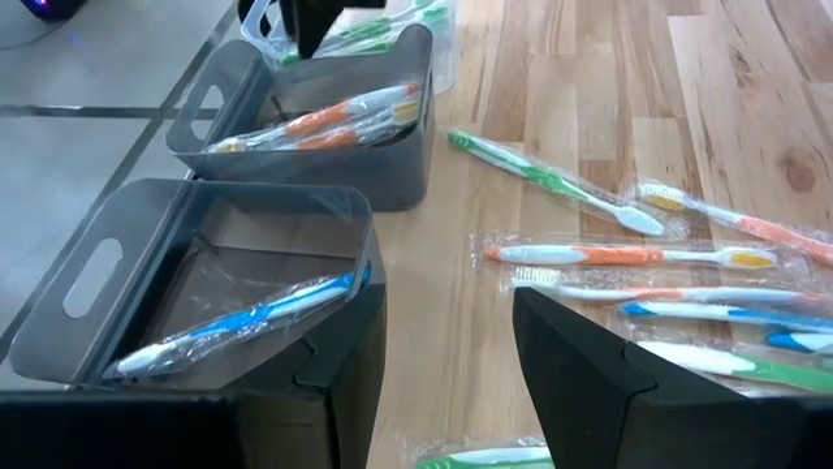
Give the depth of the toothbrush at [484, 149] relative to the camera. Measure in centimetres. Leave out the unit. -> 37.2
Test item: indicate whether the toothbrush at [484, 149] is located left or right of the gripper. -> right
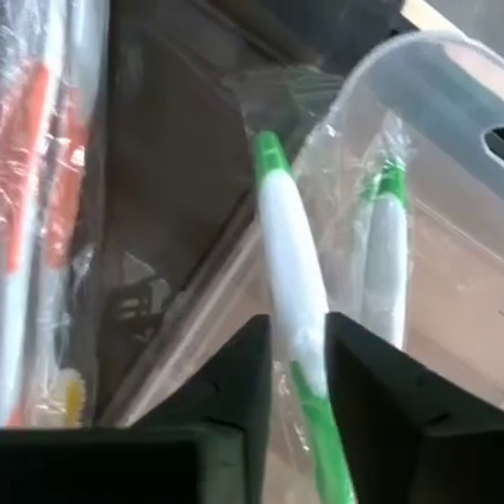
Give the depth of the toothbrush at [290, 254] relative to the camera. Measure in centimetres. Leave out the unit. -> 11.8
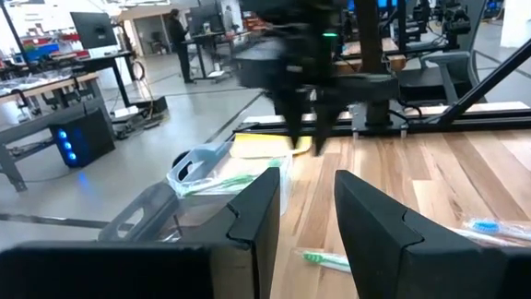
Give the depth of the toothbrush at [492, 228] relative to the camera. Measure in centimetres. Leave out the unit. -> 39.5
